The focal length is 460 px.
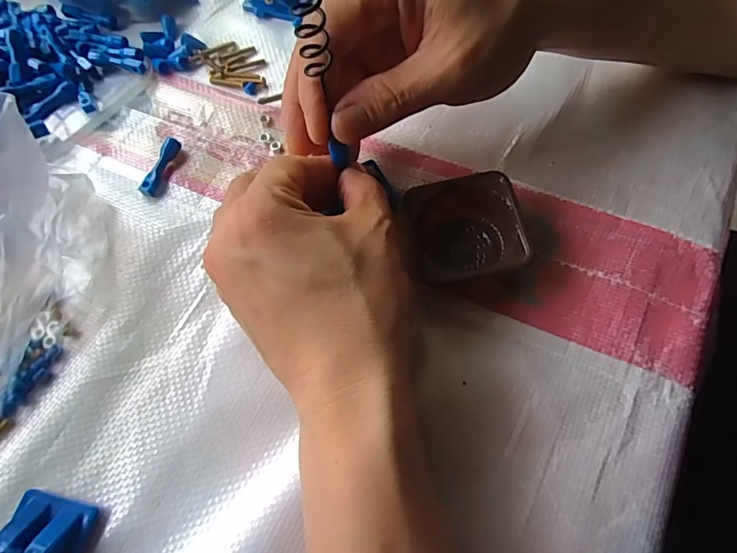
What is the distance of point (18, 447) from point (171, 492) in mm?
79

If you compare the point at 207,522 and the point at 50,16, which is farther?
the point at 50,16

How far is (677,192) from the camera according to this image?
0.244m

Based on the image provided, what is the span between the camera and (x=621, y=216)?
239 mm

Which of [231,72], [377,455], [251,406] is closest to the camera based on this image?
[377,455]

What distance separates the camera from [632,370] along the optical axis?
0.208 m

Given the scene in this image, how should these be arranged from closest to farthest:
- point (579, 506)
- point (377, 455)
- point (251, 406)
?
1. point (377, 455)
2. point (579, 506)
3. point (251, 406)

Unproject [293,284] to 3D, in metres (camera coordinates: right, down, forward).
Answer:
(-0.027, 0.003, 0.166)

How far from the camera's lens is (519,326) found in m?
0.223

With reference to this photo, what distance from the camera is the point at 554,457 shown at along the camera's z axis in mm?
196

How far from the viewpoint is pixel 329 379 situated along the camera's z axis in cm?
16.2

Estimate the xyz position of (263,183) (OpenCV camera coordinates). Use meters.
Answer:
(-0.041, -0.036, 0.182)

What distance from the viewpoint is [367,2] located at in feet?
0.615

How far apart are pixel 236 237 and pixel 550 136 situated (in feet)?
0.645

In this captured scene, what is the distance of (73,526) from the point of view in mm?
195

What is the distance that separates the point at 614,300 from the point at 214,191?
22.3 centimetres

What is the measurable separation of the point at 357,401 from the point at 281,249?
59 mm

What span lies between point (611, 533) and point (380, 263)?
0.139 metres

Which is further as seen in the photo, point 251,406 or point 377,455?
point 251,406

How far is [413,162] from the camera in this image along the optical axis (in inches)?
10.53

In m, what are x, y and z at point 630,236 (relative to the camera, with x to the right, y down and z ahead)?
(0.133, -0.020, 0.234)

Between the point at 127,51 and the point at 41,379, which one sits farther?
the point at 127,51

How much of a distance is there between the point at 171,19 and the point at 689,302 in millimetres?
370
